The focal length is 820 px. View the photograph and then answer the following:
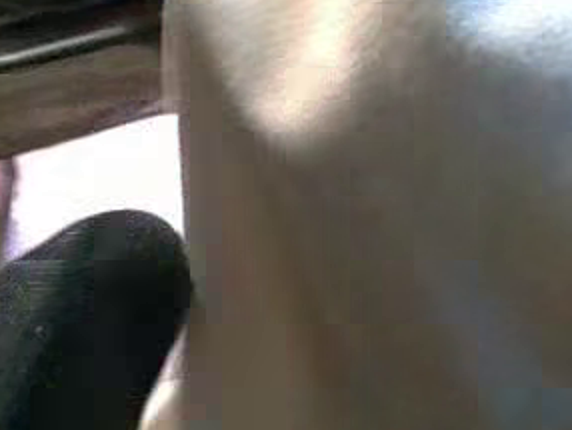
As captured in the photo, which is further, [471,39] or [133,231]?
[133,231]

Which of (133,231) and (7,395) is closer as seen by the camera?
(7,395)

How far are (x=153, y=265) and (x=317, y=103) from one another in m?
0.03

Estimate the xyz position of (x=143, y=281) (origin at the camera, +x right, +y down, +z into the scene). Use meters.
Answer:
(-0.014, 0.007, 0.085)

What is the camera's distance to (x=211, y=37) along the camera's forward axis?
8.0cm

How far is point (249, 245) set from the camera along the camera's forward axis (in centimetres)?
9.7

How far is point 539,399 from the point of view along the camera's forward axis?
7.7 centimetres

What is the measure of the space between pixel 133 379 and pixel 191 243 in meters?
0.02

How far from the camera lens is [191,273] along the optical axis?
0.10 meters

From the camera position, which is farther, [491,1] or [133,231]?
[133,231]

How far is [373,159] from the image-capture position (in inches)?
2.90

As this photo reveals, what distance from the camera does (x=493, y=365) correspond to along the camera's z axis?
7.7 cm

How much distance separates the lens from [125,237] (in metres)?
0.09

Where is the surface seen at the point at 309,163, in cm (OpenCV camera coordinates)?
(0.2, -0.5, 7.9)

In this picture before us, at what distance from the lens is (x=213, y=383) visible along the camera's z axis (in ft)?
0.36

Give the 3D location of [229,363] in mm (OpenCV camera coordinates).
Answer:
(-7, 19, 107)

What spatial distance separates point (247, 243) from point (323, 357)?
16 millimetres

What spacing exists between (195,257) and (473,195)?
45 millimetres

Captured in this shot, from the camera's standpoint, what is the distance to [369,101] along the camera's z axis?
6.9 cm
